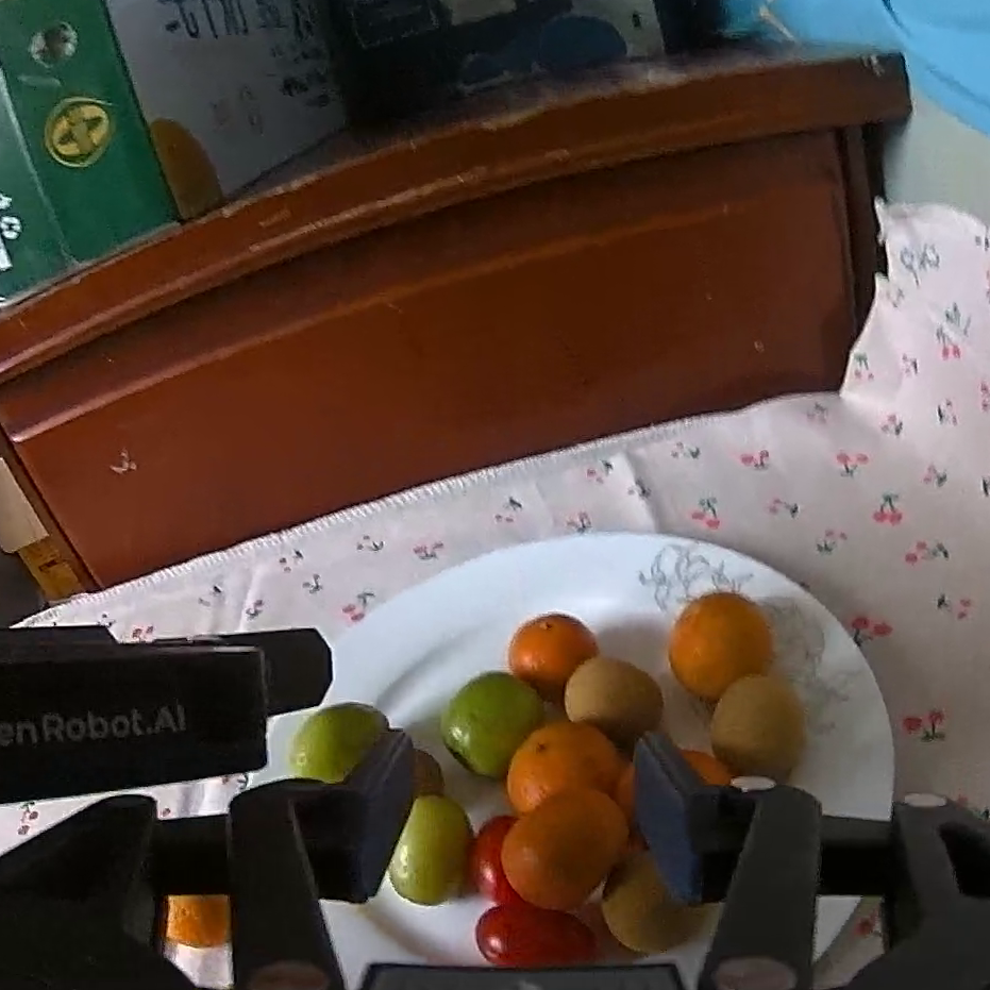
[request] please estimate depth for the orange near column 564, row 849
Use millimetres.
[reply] 179 mm
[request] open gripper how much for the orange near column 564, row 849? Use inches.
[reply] 1.3 in
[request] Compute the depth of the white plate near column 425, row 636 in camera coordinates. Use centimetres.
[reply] 29.8 cm
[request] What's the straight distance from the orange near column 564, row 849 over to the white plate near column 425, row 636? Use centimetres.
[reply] 13.4 cm
